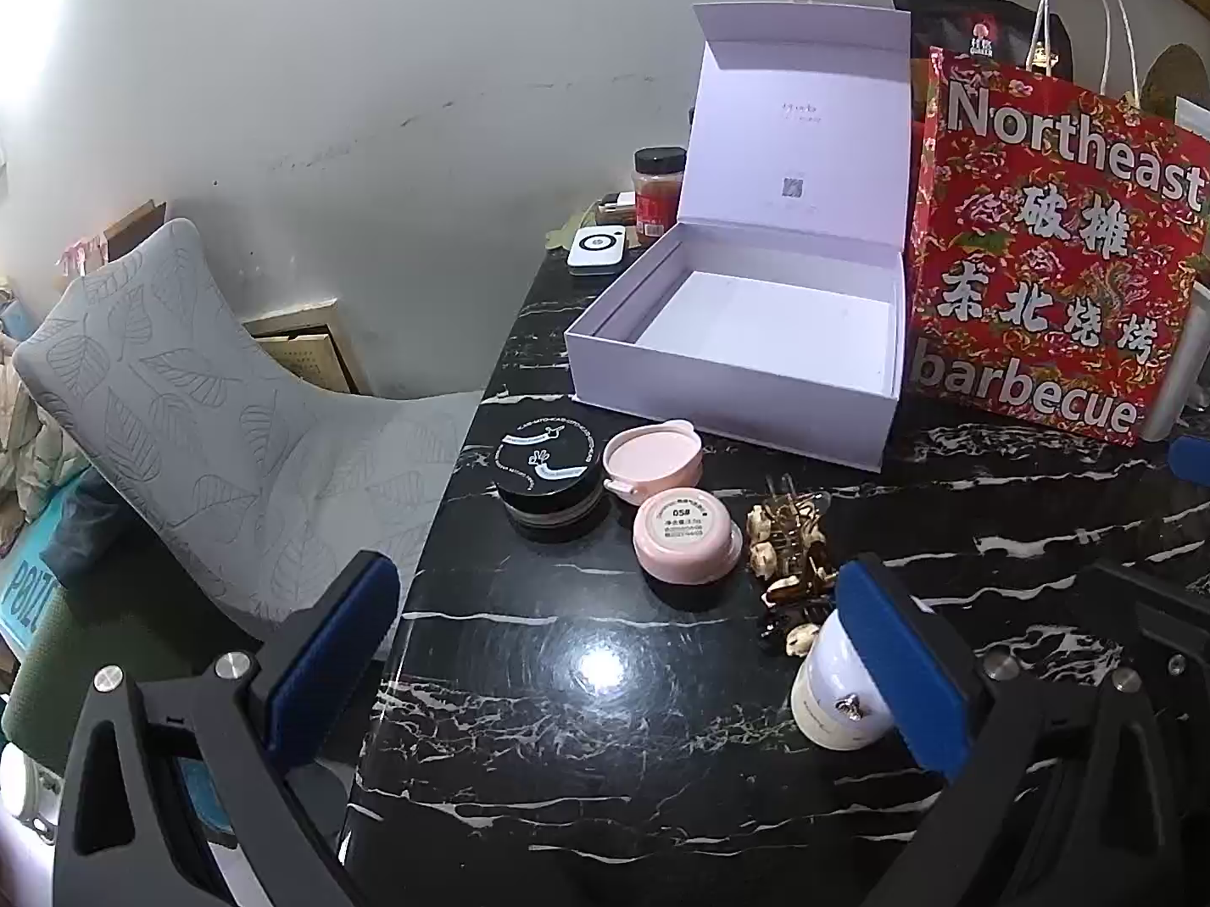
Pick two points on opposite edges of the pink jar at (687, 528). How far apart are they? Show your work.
Real size ≈ 5.1 cm
Edges: (687, 487), (687, 586)
Size in the image = 586 − 487 = 99 px
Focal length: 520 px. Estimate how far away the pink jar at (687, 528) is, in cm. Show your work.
Depth = focal length × real size ÷ size in the image = 520 × 5.1 ÷ 99 = 26.8 cm
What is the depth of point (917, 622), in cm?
7.6
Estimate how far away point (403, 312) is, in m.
0.836
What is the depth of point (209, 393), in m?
0.614
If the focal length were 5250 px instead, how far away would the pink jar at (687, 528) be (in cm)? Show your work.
Depth = focal length × real size ÷ size in the image = 5250 × 5.1 ÷ 99 = 270.5 cm
